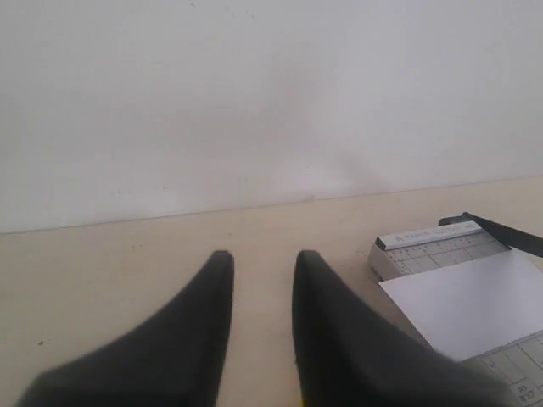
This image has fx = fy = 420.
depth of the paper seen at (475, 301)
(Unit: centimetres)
Approx. 45.8 centimetres.

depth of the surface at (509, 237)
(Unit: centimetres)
Approx. 55.2 centimetres.

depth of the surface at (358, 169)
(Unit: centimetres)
Approx. 64.3 centimetres.

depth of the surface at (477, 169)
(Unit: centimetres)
Approx. 74.4 centimetres.

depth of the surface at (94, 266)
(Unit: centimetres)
Approx. 47.0 centimetres.

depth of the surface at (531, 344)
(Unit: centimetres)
Approx. 41.8 centimetres.

